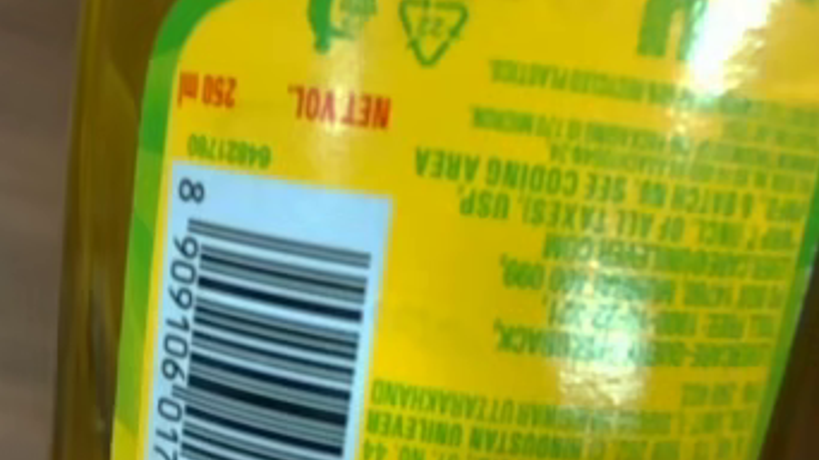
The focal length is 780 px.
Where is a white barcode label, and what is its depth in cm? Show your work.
Location: (276, 245)
Edge pixels: (151, 384), (357, 414)
Size in the image = sqrt((357 - 151)^2 + (414 - 384)^2) = 208 px
Real size: about 1.6 cm
Depth = focal length * real size / size in the image = 780 * 1.6 / 208 = 6.0 cm
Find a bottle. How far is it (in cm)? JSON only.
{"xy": [484, 53], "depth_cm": 5.3}
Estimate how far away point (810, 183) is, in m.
0.058
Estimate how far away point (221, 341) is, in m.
0.057
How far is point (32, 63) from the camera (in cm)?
31.5
